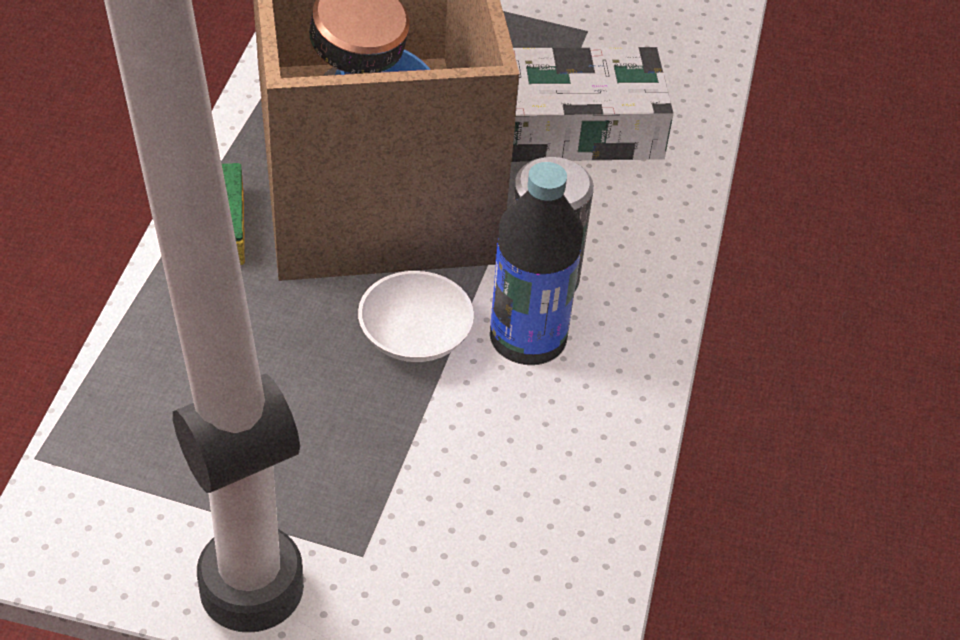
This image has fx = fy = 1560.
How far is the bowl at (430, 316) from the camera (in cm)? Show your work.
Actual size: about 9.7 cm
Endpoints: (359, 316), (473, 316)
Apparent size = 473 - 359 = 114 px
Distance from the camera = focal length * actual size / apparent size = 1560 * 9.7 / 114 = 132.7 cm
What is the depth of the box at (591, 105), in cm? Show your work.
Actual size: about 11.2 cm
Endpoints: (591, 48), (592, 160)
Apparent size = sqrt((592 - 591)^2 + (160 - 48)^2) = 112 px
Distance from the camera = focal length * actual size / apparent size = 1560 * 11.2 / 112 = 156.0 cm
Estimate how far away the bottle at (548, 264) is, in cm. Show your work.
Actual size: about 6.6 cm
Endpoints: (496, 259), (577, 267)
Apparent size = sqrt((577 - 496)^2 + (267 - 259)^2) = 81 px
Distance from the camera = focal length * actual size / apparent size = 1560 * 6.6 / 81 = 127.1 cm
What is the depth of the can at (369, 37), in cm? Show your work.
Actual size: about 8.4 cm
Endpoints: (309, 37), (406, 37)
Apparent size = 406 - 309 = 97 px
Distance from the camera = focal length * actual size / apparent size = 1560 * 8.4 / 97 = 135.1 cm
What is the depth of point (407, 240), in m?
1.362
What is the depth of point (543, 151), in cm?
148.7
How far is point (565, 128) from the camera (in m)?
1.467
